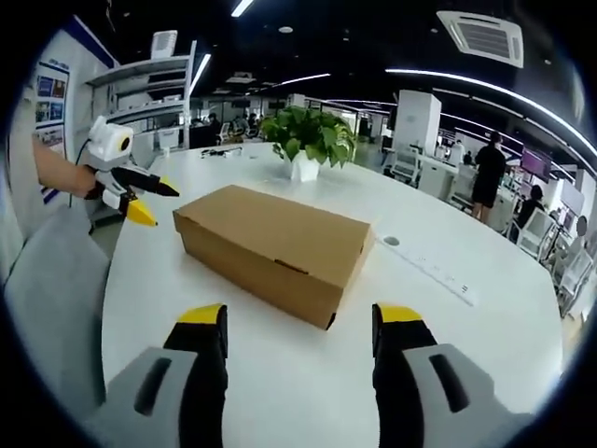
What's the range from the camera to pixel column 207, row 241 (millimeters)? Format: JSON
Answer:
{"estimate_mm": 264}
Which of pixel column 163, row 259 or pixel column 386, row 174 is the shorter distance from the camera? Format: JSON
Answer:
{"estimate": "pixel column 163, row 259"}
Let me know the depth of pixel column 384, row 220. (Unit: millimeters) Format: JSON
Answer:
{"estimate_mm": 521}
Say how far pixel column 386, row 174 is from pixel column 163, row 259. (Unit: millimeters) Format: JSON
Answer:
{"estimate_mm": 3716}
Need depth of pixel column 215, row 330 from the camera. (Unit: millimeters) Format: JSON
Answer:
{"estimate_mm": 75}
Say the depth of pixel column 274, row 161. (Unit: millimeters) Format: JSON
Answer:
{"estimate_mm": 1053}
